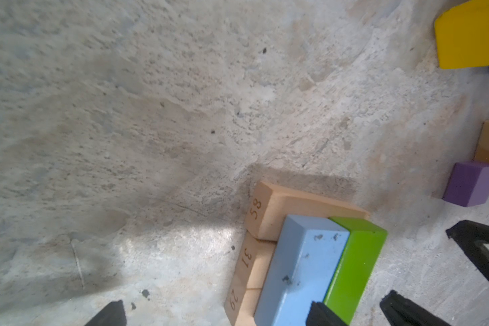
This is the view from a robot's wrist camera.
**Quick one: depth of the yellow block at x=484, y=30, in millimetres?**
around 112mm

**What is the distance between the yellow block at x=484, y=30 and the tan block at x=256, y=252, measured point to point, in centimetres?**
around 15.4cm

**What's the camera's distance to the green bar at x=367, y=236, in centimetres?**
around 11.4cm

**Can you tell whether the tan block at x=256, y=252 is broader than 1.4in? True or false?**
false

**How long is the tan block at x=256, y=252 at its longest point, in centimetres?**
around 2.5cm

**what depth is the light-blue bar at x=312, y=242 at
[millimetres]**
around 101mm

